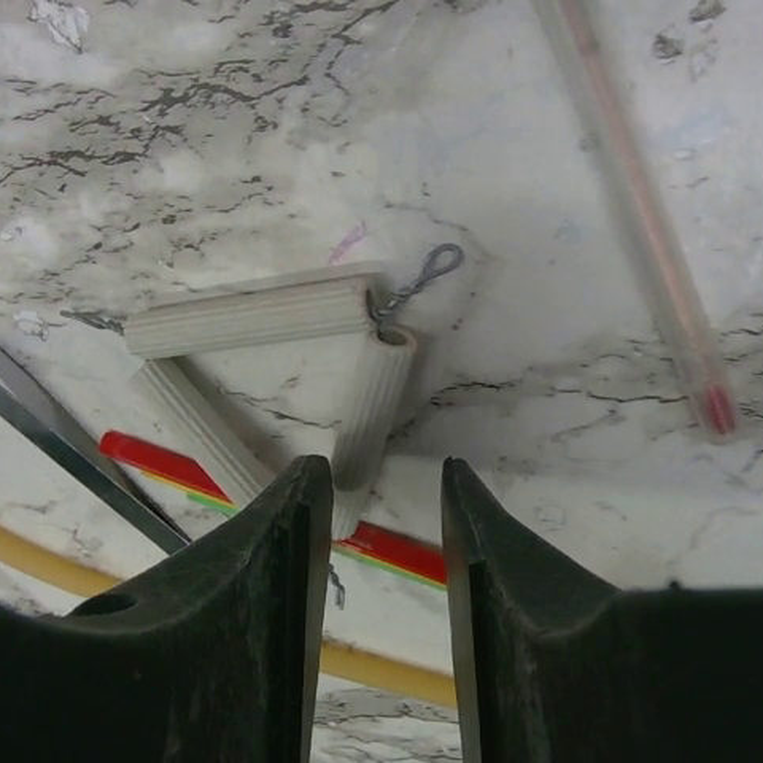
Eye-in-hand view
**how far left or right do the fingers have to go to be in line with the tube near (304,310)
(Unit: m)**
0.016 m left or so.

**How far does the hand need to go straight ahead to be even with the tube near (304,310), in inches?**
That'd be 0.8 in.

